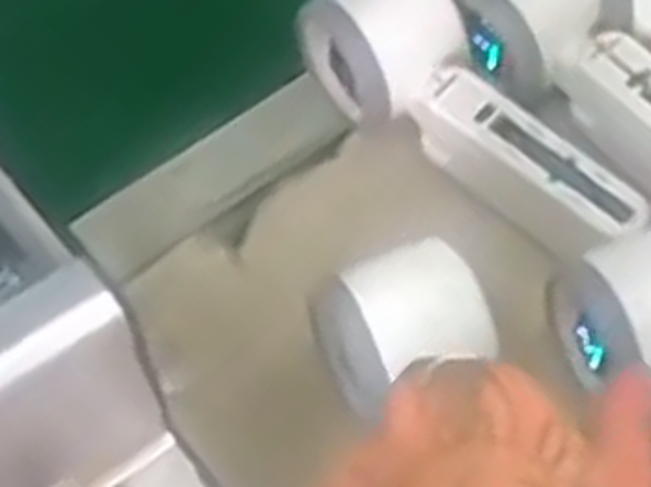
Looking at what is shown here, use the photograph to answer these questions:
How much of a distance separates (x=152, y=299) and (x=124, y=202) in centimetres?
5.8

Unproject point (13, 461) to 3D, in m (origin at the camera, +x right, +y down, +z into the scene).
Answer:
(-0.085, 0.060, 0.382)

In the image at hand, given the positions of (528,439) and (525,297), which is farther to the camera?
(525,297)

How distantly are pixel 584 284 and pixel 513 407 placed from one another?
0.118m

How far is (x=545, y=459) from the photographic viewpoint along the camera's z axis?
35.8cm

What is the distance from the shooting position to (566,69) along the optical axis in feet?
1.818

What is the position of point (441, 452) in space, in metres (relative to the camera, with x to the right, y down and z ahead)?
(0.030, 0.053, 0.354)

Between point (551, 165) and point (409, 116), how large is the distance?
0.073 meters

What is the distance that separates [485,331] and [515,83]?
0.459 feet

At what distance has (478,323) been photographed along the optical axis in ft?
1.544

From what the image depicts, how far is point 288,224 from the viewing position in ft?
1.813

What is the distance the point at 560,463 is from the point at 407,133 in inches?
9.44

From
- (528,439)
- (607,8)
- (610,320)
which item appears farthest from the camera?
(607,8)

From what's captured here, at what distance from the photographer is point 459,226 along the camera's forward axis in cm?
54.2

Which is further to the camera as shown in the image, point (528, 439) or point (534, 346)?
point (534, 346)

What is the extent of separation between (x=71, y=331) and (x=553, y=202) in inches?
8.43

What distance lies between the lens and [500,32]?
563mm

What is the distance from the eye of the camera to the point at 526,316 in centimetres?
52.2

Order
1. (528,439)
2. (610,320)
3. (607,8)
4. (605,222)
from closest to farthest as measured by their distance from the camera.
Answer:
1. (528,439)
2. (610,320)
3. (605,222)
4. (607,8)

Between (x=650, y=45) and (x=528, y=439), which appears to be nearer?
(x=528, y=439)

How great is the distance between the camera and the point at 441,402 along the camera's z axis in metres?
0.363

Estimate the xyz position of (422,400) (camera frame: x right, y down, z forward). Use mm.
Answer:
(25, 41, 363)

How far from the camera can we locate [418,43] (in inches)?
21.68
